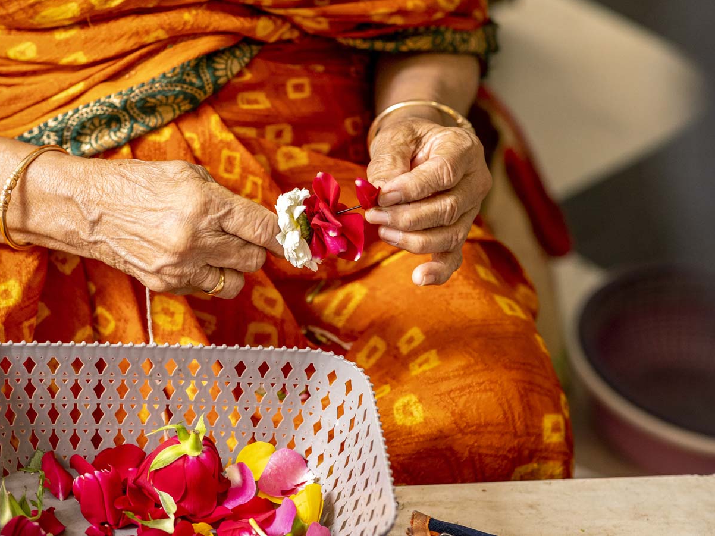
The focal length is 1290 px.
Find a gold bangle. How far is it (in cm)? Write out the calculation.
Position in the image: (10, 188)
Opposite edges: (2, 238), (40, 146)
Span in pixels = √((40 - 2)² + (238 - 146)²) = 100 px
Physical span ≈ 6.3 cm
Distance from the camera = focal length × physical span / span in pixels = 1290 × 6.3 / 100 = 81.3 cm
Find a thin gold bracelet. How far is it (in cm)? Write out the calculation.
Position in the image: (418, 103)
Opposite edges: (372, 120), (458, 112)
Span in pixels = √((458 - 372)² + (120 - 112)²) = 86 px
Physical span ≈ 6.0 cm
Distance from the camera = focal length × physical span / span in pixels = 1290 × 6.0 / 86 = 90.0 cm
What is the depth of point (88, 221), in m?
0.803
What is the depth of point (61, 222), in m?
0.810
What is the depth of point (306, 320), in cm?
91.3
